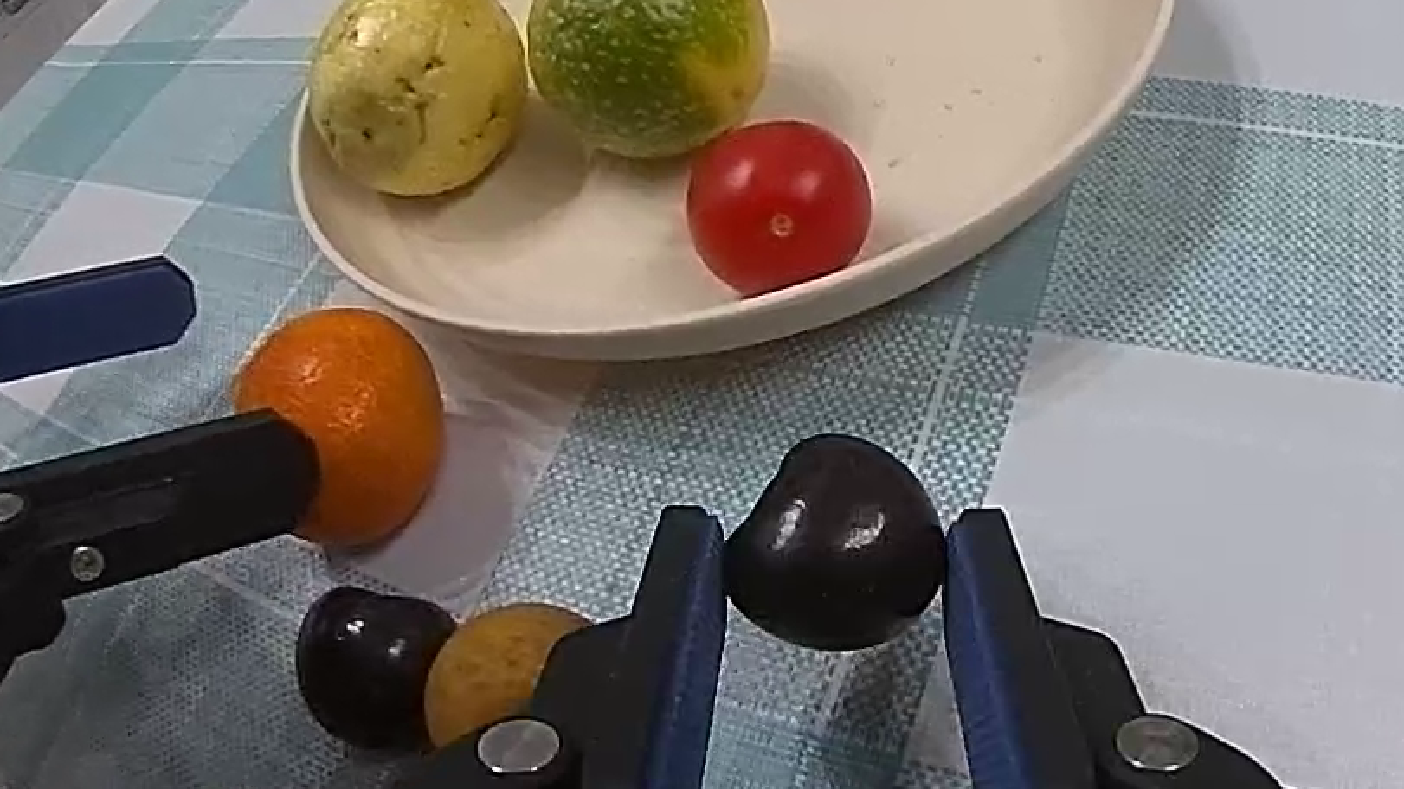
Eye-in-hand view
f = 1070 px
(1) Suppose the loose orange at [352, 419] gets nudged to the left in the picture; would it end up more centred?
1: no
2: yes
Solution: 1
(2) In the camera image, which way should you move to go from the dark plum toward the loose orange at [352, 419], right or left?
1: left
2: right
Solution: 1
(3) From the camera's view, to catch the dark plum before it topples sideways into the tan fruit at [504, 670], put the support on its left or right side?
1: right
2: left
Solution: 2
